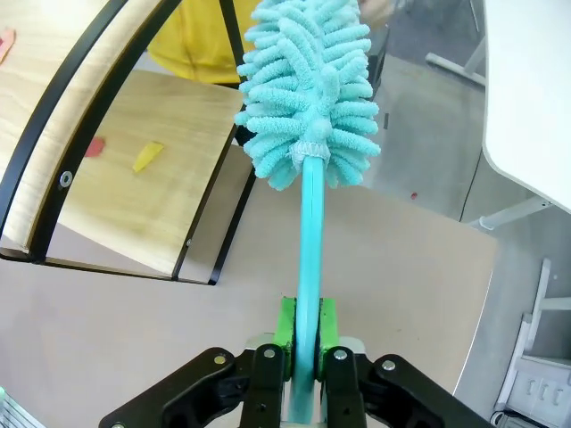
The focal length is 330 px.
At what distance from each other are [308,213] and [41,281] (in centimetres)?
60.7

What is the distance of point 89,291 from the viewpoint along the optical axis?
0.484 meters

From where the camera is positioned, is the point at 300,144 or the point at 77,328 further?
the point at 77,328

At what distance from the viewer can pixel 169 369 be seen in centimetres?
43.6

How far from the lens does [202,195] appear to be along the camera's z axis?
0.986 ft

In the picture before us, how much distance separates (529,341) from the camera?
95.3 cm

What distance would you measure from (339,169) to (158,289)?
1.285 ft

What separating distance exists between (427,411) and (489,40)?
658mm

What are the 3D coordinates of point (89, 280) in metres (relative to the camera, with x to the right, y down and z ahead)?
(-0.322, 0.098, 0.488)

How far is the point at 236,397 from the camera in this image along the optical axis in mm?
107

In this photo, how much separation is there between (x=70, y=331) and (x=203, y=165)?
1.393 feet

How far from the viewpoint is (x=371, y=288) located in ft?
1.352

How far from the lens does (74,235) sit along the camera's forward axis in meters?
0.512

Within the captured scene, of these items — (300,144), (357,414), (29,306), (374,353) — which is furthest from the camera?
(29,306)

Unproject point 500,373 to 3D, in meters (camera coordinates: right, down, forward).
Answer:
(0.857, 0.580, 0.957)

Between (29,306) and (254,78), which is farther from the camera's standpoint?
(29,306)

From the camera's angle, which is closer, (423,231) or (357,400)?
(357,400)

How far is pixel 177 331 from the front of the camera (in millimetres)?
446

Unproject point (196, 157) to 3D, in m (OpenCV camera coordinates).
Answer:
(-0.080, -0.065, 0.310)

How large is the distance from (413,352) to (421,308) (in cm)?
6.0

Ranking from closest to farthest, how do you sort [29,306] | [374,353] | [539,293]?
1. [374,353]
2. [29,306]
3. [539,293]

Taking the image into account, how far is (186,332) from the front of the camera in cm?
44.3

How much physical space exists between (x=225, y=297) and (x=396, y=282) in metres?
0.235
